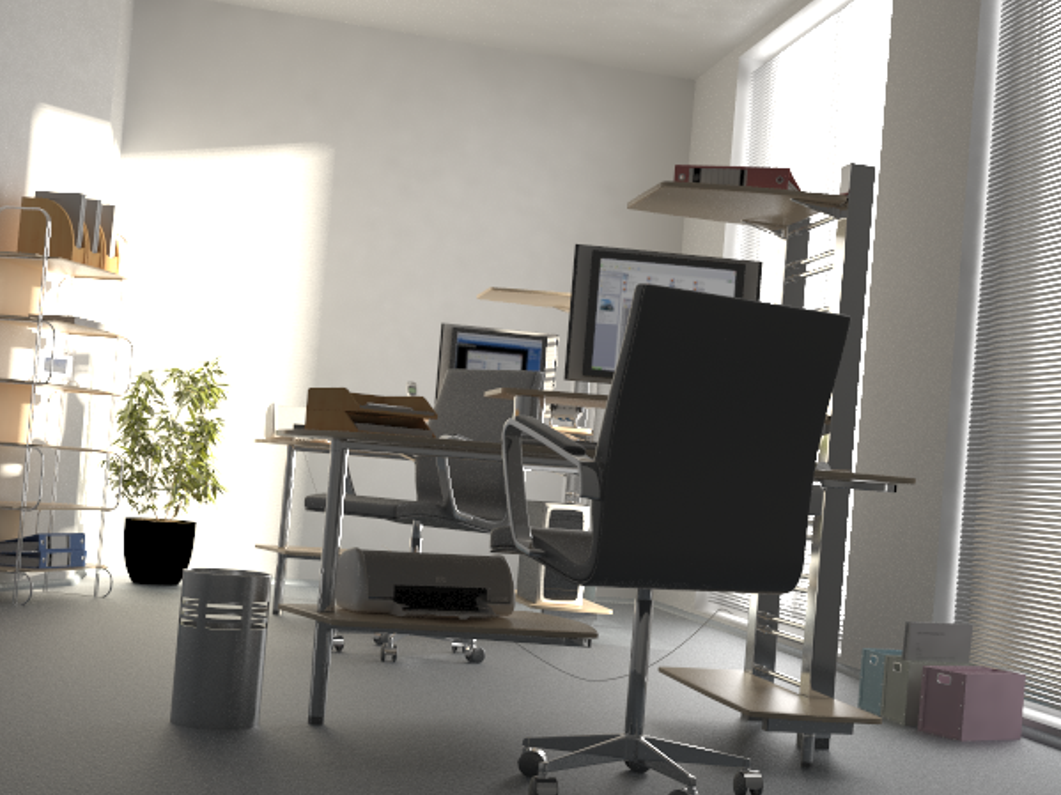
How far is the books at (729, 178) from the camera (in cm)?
439.1
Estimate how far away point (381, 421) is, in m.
4.086
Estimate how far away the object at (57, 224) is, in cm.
645.4
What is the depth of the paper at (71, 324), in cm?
660.2
